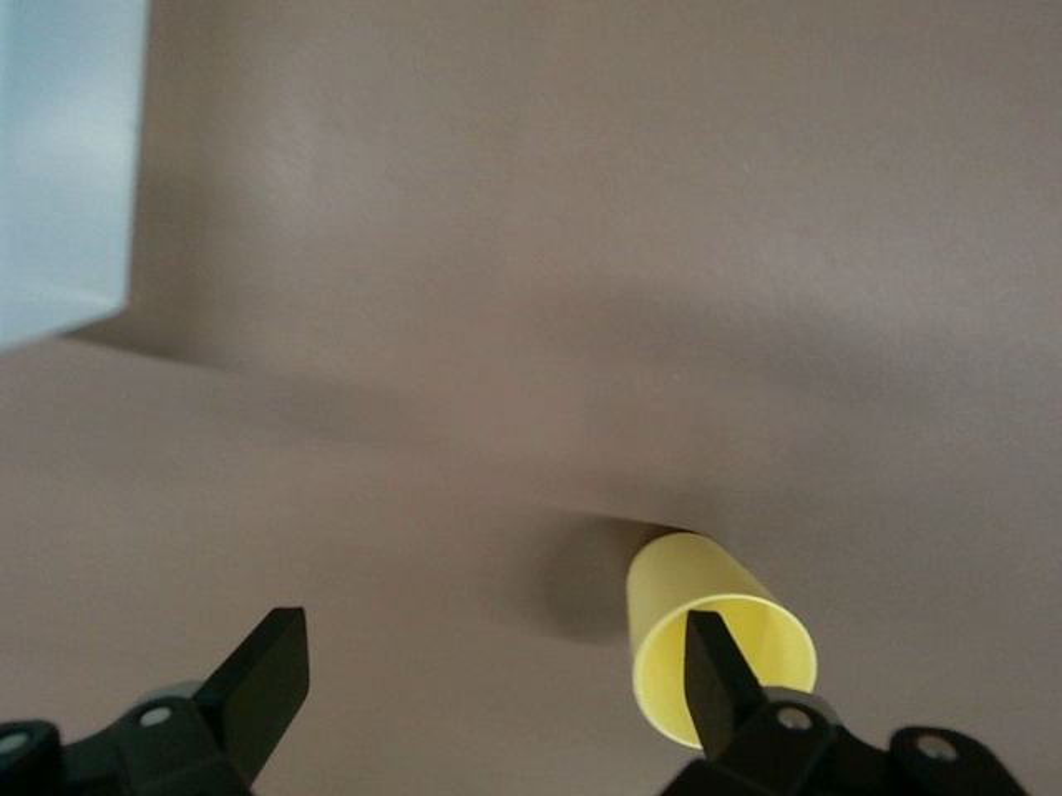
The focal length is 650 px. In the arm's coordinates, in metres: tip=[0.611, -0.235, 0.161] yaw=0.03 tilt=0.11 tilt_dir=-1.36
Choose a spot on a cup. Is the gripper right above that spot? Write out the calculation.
Cup: at (681, 572)
Where the gripper would land: (509, 463)
Gap right in the picture ≈ 0.077 m
Gap up in the picture ≈ -0.038 m
Picture right, in the arm's axes = (cos(yaw), sin(yaw)) = (cos(0.03), sin(0.03)) = (1.000, 0.030)
Picture up, in the arm's axes = (-sin(yaw), cos(yaw)) = (-0.030, 1.000)
Move = gap right · picture right + gap up · picture up = 0.077 · (1.000, 0.030) + (-0.038) · (-0.030, 1.000) = (0.078, -0.036) m
Goal = tip + move = (0.611, -0.235) + (0.078, -0.036) = (0.689, -0.271) m
Distance to move = √(0.078² + (-0.036)²) = 0.086 m
Lined up (within 0.02 m)? 0.086 ≥ 0.02, so no
